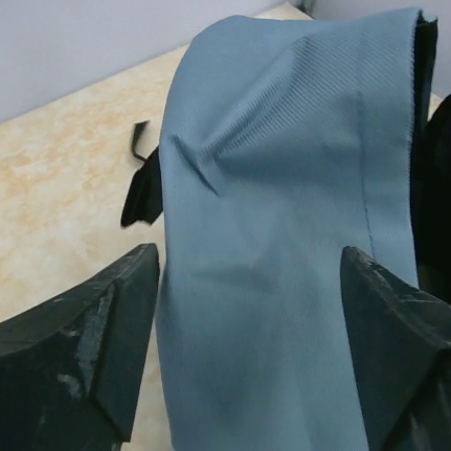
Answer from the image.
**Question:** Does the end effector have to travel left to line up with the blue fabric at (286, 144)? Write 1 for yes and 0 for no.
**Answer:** 0

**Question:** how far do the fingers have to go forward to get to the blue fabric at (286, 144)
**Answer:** About 3.4 centimetres.

